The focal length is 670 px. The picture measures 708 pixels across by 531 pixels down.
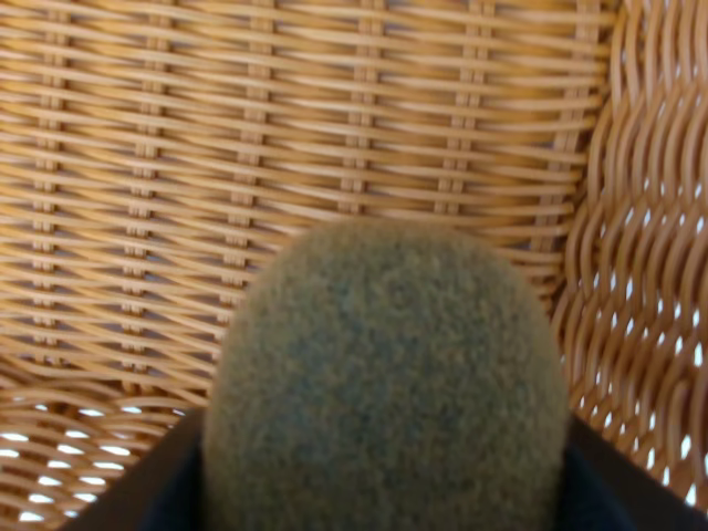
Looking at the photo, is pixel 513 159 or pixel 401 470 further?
pixel 513 159

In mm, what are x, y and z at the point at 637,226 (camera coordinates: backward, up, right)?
(-144, 9, 60)

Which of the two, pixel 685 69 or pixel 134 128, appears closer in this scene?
pixel 685 69

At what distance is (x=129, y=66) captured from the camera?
6.08 inches

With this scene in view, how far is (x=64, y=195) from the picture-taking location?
0.532 feet

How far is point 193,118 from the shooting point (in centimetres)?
15.6

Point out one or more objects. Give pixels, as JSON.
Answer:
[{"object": "kiwi", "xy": [388, 377]}]

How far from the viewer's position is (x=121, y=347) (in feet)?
0.562

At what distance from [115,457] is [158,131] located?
0.255ft

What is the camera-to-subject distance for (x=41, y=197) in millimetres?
162

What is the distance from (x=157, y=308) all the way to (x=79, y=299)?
0.020 metres

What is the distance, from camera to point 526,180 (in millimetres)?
154

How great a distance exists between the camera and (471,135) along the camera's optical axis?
0.151 metres

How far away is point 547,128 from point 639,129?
1.9 centimetres

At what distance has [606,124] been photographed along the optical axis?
14.9 cm

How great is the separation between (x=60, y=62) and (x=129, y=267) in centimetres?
4.9

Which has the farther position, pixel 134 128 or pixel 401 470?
pixel 134 128

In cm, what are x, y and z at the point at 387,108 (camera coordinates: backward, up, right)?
(-15.1, 3.6, 0.7)
